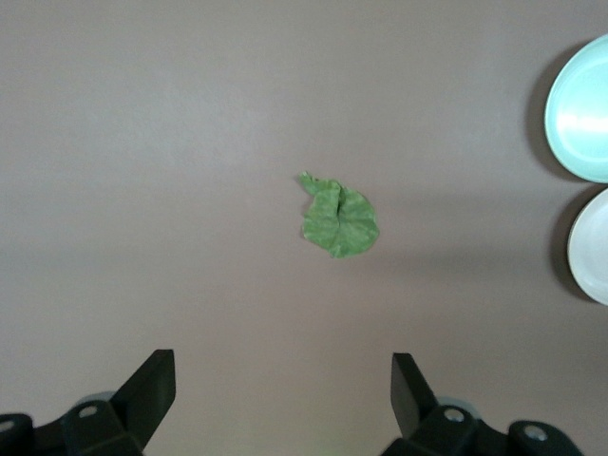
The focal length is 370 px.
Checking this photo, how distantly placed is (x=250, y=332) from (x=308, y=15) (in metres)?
0.49

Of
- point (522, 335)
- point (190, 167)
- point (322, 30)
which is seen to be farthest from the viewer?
point (522, 335)

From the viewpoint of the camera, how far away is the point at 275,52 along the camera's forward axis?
522 mm

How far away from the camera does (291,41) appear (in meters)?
0.52

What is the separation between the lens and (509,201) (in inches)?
21.77

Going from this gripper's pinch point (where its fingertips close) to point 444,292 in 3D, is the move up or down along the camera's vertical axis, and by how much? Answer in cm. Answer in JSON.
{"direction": "down", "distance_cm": 3.3}

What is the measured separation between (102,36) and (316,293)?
1.619 ft

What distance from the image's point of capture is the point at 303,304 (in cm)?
59.4

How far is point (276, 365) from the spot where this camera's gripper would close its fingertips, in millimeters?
481

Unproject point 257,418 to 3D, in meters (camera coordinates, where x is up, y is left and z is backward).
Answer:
(-0.324, 0.085, -0.636)

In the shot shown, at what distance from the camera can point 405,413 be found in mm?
128

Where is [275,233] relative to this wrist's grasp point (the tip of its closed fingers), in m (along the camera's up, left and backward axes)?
(0.060, 0.038, -0.408)

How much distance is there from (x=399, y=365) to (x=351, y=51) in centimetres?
49.0

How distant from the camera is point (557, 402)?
2.011ft

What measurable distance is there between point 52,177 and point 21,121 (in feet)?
0.30

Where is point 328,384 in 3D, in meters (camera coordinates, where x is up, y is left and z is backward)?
(-0.257, -0.036, -0.619)

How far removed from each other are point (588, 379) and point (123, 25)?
90.8cm

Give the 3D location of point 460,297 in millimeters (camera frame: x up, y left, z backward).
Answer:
(-105, -244, -584)

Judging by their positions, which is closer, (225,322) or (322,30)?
(322,30)

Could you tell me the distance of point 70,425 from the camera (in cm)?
10.1

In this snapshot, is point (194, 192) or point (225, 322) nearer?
point (194, 192)

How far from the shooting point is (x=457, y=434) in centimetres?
9.6

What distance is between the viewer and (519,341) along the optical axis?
0.59 m

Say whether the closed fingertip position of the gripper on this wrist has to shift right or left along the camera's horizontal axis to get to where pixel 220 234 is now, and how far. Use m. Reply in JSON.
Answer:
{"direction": "left", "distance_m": 0.124}

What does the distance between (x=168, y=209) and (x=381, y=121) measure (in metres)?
0.35

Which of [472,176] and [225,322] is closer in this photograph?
[472,176]

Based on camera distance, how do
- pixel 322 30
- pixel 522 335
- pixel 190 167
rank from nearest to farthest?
pixel 322 30 < pixel 190 167 < pixel 522 335
